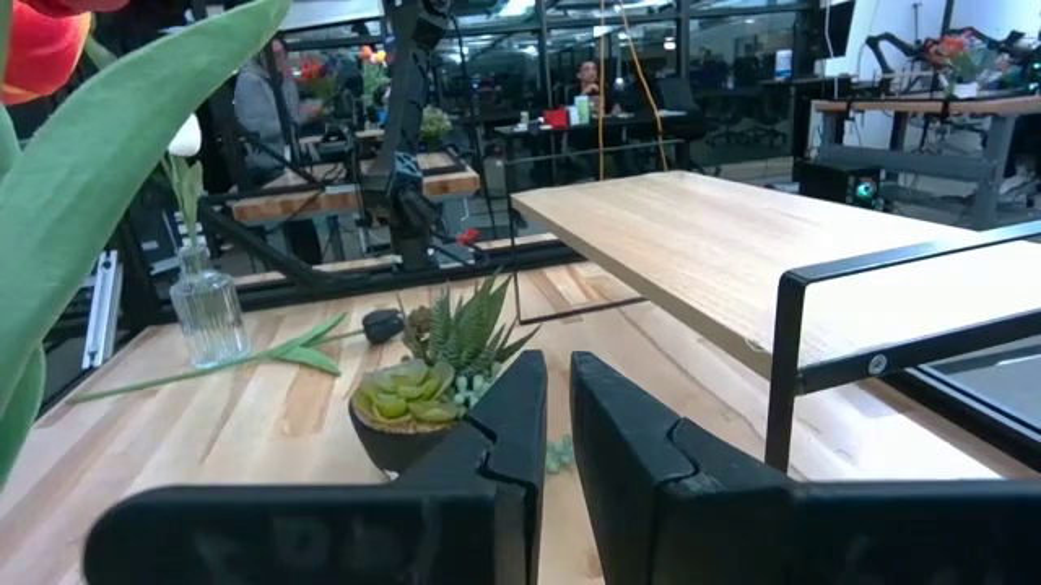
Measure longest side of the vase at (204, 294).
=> It measures roughly 5.0 inches.
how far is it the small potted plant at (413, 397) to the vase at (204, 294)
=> 13.6 inches or so.
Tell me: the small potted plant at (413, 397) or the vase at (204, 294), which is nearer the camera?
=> Closer: the small potted plant
